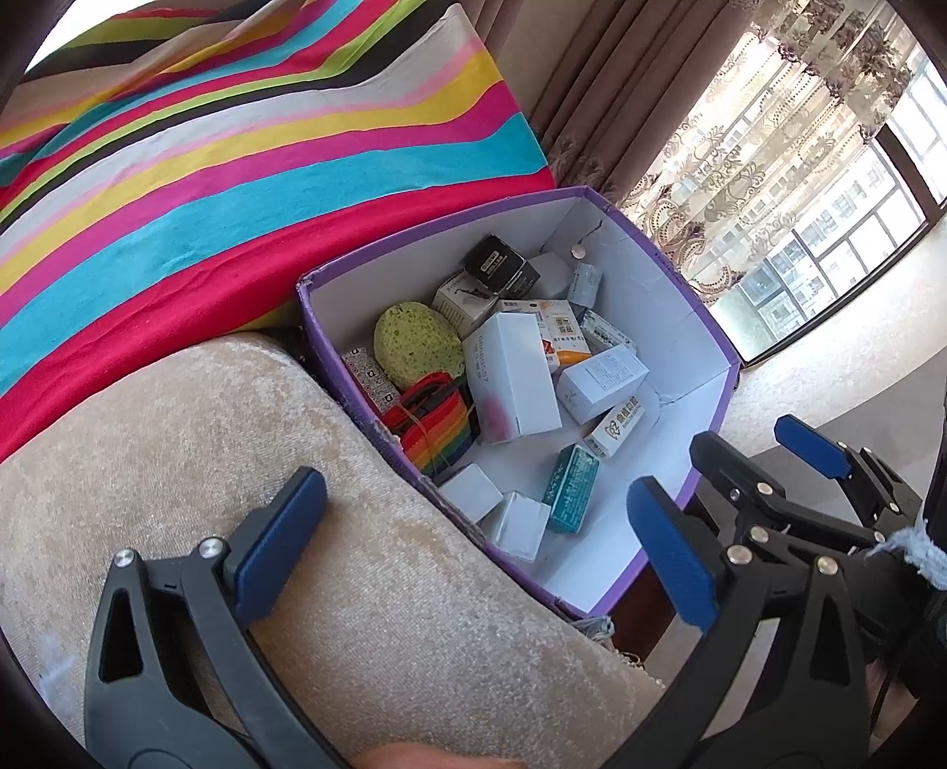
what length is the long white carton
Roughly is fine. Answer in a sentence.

The estimate for the length of the long white carton is 3 inches.

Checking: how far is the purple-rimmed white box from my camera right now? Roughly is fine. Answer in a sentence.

The scene depth at the purple-rimmed white box is 12 inches.

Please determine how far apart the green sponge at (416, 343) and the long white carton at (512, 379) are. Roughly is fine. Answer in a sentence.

The green sponge and the long white carton sit about 3 inches from each other.

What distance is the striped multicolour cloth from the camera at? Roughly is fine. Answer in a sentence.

The range from the camera to the striped multicolour cloth is 8 inches.

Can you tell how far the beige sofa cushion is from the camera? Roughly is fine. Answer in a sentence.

In this image, the depth of the beige sofa cushion is roughly 3 inches.

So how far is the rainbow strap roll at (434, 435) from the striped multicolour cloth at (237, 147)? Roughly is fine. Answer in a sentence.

The direct distance between the rainbow strap roll and the striped multicolour cloth works out to 11 inches.

